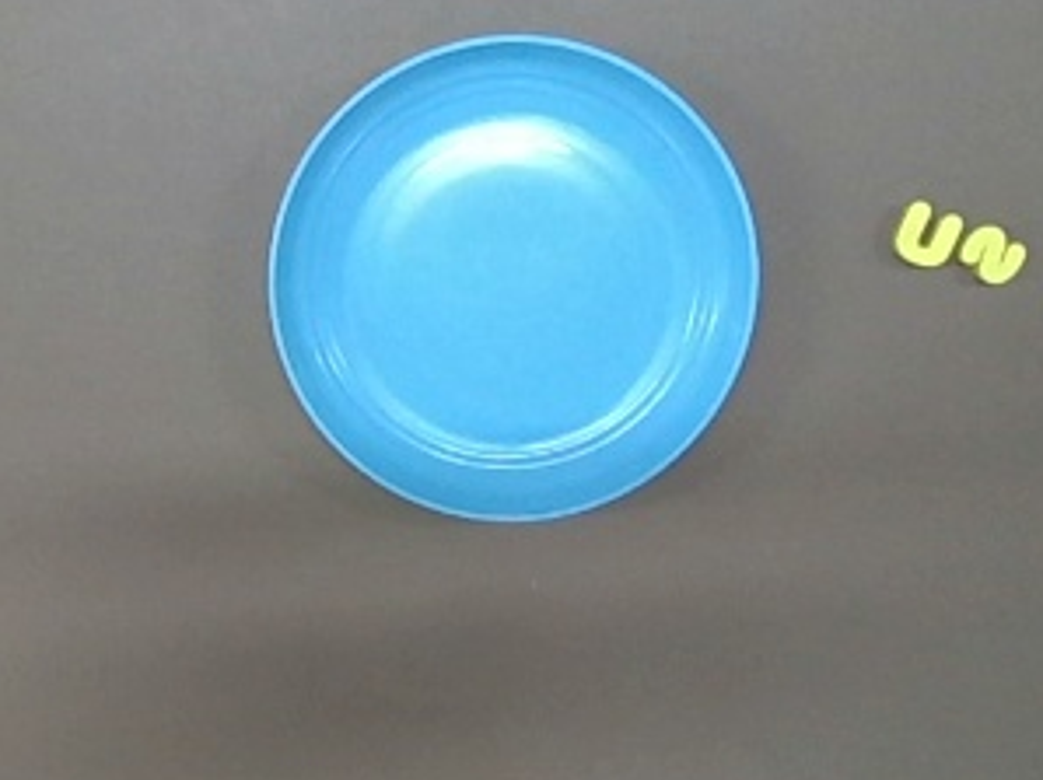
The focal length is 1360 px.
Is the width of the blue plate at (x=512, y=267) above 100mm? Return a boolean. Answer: True
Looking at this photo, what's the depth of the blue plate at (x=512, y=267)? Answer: The depth is 564mm.
